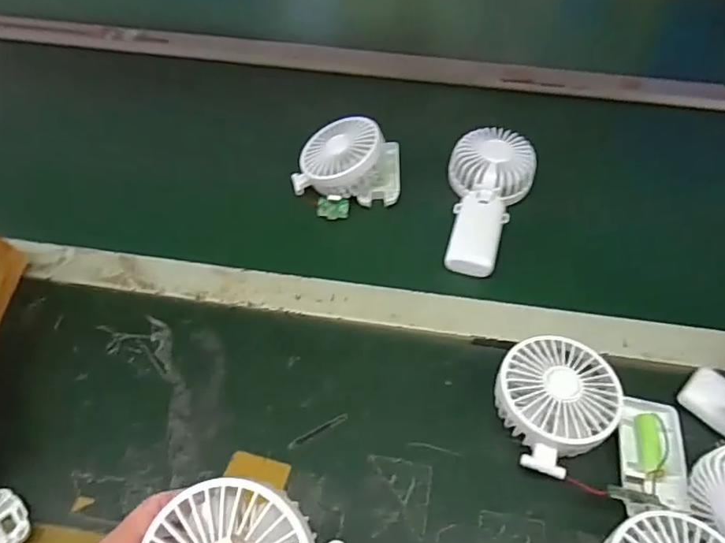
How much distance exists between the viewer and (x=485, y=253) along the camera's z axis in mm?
509

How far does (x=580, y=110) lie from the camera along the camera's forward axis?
70.5 centimetres

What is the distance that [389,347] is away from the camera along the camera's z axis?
1.524ft

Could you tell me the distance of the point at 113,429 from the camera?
41.6 centimetres

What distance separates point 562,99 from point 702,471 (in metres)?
0.497

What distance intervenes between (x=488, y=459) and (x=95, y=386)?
1.037 feet

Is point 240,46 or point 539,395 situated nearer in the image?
point 539,395

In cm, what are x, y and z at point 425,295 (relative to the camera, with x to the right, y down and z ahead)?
(5.7, 2.1, 48.9)

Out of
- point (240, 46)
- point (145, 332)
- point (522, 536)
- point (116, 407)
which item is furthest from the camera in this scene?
point (240, 46)

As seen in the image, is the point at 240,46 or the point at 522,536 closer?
the point at 522,536

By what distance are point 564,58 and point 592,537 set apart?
99.4cm

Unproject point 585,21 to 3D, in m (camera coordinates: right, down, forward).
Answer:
(0.437, -0.488, 1.065)

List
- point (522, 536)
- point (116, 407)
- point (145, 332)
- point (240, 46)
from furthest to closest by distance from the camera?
1. point (240, 46)
2. point (145, 332)
3. point (116, 407)
4. point (522, 536)

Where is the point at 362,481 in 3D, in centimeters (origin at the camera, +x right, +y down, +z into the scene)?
(0.0, 15.4, 39.9)

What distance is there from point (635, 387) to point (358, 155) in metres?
0.326

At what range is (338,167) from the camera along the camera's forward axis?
1.797 feet

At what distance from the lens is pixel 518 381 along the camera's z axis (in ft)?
1.357

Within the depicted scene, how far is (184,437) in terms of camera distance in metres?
0.416

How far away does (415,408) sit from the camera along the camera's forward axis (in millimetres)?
432

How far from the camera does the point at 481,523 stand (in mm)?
381

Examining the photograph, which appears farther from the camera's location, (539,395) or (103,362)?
(103,362)

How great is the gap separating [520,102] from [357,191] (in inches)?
11.71

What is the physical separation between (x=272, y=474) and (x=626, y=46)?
105.2 cm
